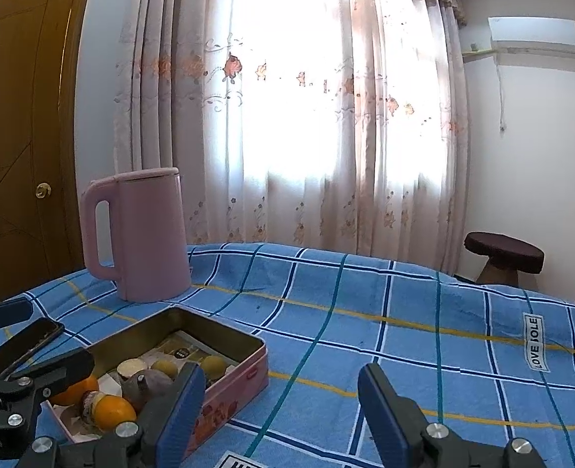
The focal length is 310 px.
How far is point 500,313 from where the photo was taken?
344 millimetres

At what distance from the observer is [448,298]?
38.7 cm

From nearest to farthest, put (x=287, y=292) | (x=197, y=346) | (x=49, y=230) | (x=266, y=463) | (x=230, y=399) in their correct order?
1. (x=266, y=463)
2. (x=230, y=399)
3. (x=197, y=346)
4. (x=287, y=292)
5. (x=49, y=230)

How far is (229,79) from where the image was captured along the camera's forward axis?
1.086 metres

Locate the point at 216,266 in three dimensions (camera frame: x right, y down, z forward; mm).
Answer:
(-130, 58, 555)

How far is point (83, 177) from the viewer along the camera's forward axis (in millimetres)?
929

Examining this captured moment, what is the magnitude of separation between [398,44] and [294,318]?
74.09 inches

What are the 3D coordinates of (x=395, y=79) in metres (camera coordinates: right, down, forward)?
(0.632, -0.946, 1.597)

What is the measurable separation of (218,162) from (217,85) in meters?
0.316

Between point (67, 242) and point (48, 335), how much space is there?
80.1 centimetres

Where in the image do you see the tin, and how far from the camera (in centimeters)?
(226, 395), 22.7 centimeters

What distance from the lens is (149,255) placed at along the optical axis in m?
0.459

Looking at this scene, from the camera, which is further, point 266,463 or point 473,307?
point 473,307

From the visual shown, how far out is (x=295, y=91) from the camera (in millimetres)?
1267

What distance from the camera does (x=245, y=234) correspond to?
1.253 m

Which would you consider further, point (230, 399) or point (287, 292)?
point (287, 292)

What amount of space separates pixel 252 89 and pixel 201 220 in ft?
1.858

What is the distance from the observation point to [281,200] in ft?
4.464
